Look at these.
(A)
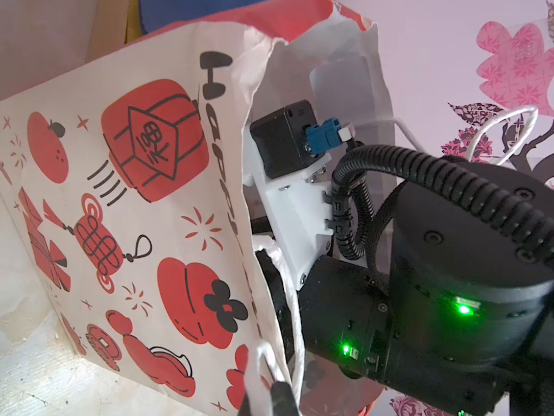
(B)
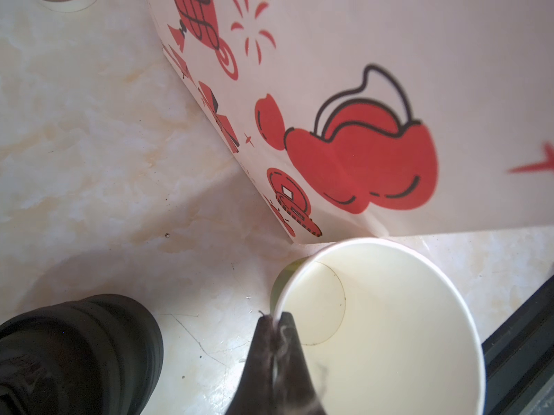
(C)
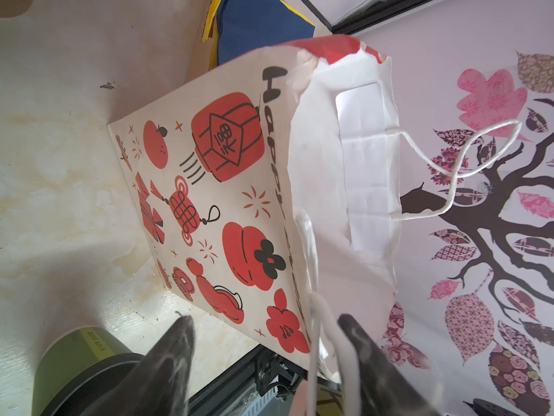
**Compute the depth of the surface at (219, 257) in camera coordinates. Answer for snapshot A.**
Somewhere near 0.152 m.

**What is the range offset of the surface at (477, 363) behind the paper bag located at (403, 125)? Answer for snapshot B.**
My estimate is 0.041 m.

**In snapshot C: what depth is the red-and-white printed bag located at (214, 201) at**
About 0.175 m.

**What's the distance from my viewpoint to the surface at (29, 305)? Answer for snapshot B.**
0.169 m or so.

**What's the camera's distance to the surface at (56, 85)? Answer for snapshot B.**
The camera is 0.189 m from the surface at (56, 85).

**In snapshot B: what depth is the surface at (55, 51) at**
Looks like 0.192 m.

